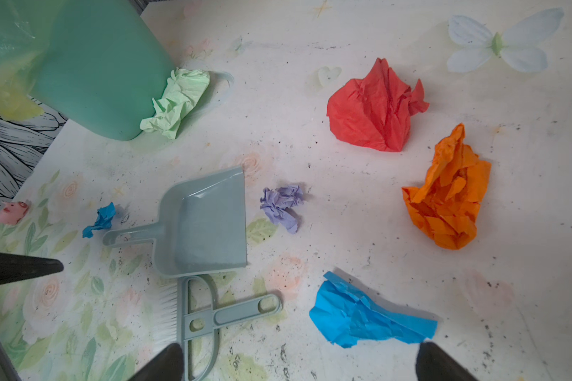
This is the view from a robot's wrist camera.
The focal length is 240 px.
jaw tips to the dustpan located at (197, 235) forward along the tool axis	20.9 centimetres.
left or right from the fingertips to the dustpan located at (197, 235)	Left.
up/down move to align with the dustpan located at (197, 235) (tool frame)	Down by 6.9 centimetres.
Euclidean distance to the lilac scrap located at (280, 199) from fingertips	18.4 centimetres.
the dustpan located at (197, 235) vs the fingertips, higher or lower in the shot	Higher.
